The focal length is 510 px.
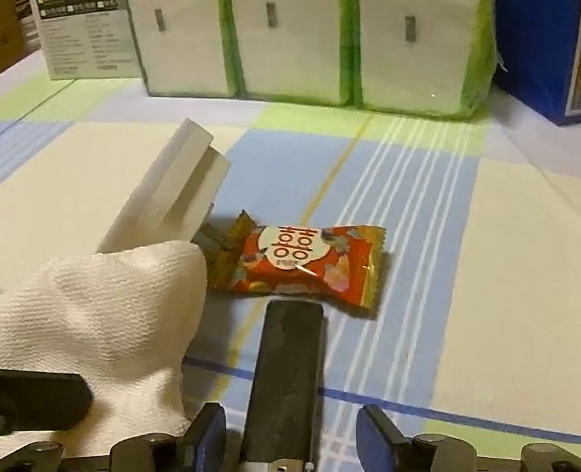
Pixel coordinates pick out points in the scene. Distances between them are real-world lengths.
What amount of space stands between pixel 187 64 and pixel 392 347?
26.9 centimetres

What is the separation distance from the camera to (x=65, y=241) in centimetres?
25.4

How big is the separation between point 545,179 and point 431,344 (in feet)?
0.47

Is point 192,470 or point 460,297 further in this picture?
point 460,297

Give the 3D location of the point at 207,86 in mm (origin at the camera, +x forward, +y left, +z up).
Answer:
(367, 61, 112)

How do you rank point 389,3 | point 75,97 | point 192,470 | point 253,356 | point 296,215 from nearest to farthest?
point 192,470 → point 253,356 → point 296,215 → point 389,3 → point 75,97

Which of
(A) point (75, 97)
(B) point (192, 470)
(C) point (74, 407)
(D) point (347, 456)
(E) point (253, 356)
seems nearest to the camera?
(B) point (192, 470)

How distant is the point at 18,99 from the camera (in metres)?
0.43

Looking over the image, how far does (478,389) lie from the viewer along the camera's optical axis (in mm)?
169

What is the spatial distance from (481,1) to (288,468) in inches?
10.72

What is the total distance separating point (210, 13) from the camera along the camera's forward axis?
32.8 cm

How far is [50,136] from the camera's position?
356 millimetres

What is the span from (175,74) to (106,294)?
265 mm

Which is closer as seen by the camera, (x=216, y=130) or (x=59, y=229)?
(x=59, y=229)

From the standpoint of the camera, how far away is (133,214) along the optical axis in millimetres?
176

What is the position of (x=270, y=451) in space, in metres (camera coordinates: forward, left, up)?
(0.149, 0.006, -0.067)

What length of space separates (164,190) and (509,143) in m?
0.22

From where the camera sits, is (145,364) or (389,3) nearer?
(145,364)

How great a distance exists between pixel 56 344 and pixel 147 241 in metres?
0.05

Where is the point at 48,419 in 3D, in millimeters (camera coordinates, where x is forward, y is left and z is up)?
(123, 68, -49)

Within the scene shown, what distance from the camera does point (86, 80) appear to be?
438 millimetres

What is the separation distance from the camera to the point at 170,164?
0.19 metres

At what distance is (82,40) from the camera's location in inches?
16.28
